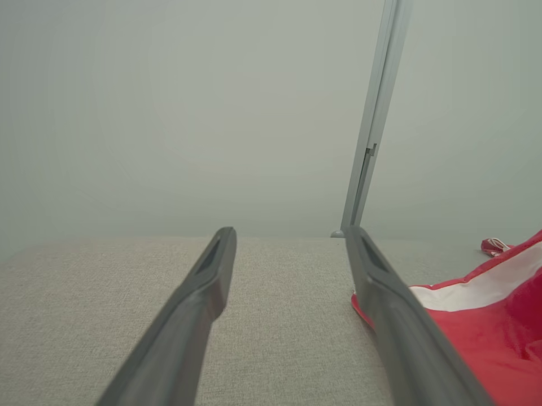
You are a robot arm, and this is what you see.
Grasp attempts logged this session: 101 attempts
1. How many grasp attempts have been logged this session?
101 attempts
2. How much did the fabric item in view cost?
I can't tell its price from a photo.
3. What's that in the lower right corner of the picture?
Red and white fabric
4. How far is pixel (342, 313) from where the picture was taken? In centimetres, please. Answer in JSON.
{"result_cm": 29.4}
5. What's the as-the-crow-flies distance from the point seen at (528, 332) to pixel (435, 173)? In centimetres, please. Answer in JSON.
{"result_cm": 62.3}
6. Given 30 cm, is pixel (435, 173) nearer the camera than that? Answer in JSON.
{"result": false}
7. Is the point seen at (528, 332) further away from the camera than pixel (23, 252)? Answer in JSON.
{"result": false}
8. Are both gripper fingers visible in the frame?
Yes, both are.
